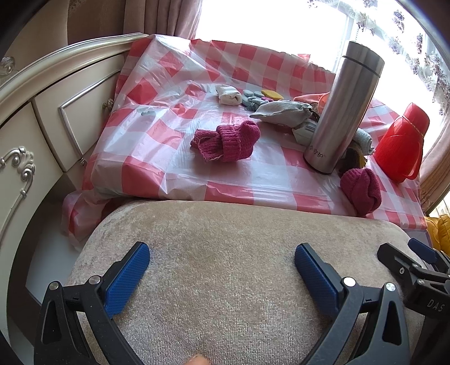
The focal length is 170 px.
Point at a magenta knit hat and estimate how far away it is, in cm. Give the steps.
Location: (230, 143)
Endpoints: (196, 148), (258, 138)
Size in pixels = sqrt((258 - 196)**2 + (148 - 138)**2) = 63 px
Actual size ~ 8.3 cm
Depth = focal length * actual size / size in pixels = 170 * 8.3 / 63 = 22.4 cm
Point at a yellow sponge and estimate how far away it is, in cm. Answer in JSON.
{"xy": [270, 94], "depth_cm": 42.0}
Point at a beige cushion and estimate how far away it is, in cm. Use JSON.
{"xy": [221, 290], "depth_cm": 9.5}
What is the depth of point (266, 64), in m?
0.50
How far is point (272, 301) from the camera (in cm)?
8.7
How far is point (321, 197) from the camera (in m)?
0.22
